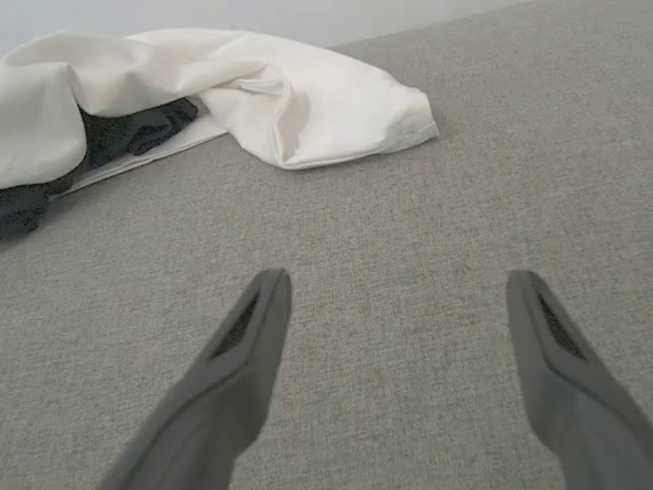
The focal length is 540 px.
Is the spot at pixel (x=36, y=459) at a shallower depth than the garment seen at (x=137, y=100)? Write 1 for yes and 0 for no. 1
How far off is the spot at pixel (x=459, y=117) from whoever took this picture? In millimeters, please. 288 mm
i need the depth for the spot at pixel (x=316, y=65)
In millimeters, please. 321 mm
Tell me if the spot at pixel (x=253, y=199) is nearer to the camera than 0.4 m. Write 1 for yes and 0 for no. 1
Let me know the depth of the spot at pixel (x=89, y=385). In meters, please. 0.224 m
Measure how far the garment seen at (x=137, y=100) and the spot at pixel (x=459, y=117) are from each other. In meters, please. 0.183 m
